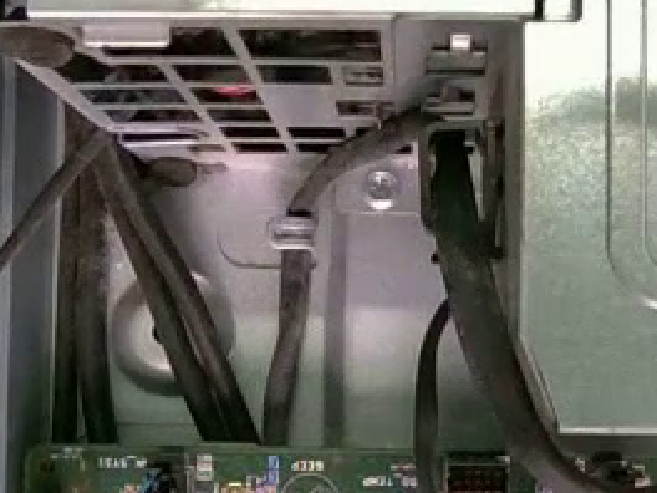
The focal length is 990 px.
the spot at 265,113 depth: 182 mm
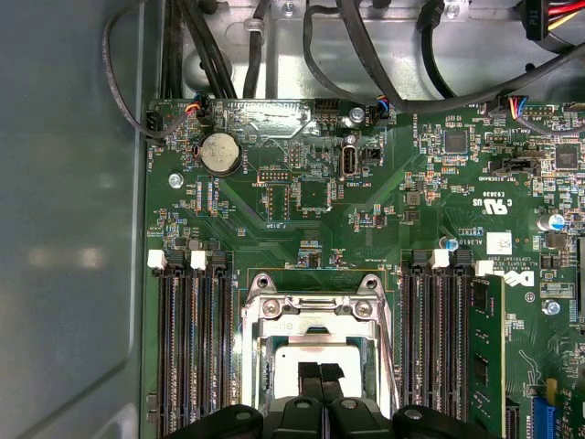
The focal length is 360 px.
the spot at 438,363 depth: 181 mm
